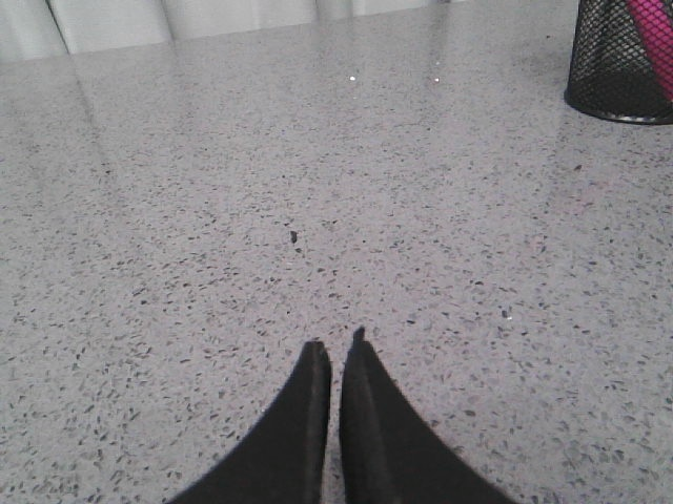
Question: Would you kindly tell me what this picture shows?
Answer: The picture shows a mostly empty speckled surface, with the dark tips of a gripper at the bottom and part of a black mesh container with something pink at the top right.

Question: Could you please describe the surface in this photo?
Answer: It is a flat, pale grey surface covered in small dark speckles.

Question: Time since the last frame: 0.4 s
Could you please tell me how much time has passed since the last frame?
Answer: 0.4 seconds have passed since the last frame.

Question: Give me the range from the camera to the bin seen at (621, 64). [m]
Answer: 0.290m

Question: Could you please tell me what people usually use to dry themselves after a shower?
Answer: A towel

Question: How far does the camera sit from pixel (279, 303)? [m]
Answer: 0.199m

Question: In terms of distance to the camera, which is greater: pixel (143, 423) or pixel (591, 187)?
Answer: pixel (591, 187)

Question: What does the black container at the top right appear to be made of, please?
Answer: It appears to be made of black metal mesh.

